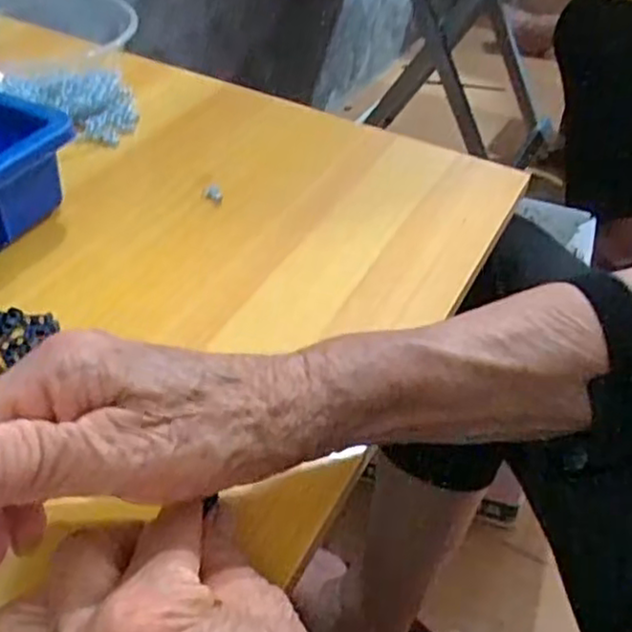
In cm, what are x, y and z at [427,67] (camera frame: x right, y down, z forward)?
(21.1, -47.0, 128.1)

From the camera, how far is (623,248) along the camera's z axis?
3.709 ft

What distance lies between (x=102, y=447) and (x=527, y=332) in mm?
163

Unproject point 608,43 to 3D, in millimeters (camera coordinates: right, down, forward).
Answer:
(376, -350, 862)

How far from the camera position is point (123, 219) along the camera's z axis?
1.439 feet

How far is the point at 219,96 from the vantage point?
1.784 feet

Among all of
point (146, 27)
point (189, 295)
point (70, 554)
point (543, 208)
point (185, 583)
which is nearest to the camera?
point (185, 583)

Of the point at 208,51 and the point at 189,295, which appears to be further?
the point at 208,51

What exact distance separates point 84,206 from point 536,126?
3.905ft

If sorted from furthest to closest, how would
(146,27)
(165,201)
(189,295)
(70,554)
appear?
(146,27) > (165,201) > (189,295) > (70,554)

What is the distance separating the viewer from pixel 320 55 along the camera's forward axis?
1.418 m

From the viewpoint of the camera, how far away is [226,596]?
0.232 meters

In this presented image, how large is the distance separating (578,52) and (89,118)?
2.183 ft

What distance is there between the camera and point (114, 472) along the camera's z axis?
215 mm

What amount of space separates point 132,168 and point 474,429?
1.010ft

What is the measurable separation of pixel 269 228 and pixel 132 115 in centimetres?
16.5

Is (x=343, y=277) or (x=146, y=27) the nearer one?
(x=343, y=277)

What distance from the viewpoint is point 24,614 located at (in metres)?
0.233

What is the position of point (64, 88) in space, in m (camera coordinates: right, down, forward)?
(-0.186, -0.169, 0.511)

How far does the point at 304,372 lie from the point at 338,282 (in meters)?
0.168

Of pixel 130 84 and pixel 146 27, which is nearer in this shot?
pixel 130 84

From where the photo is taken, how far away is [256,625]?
218 millimetres

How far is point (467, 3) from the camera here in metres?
1.108
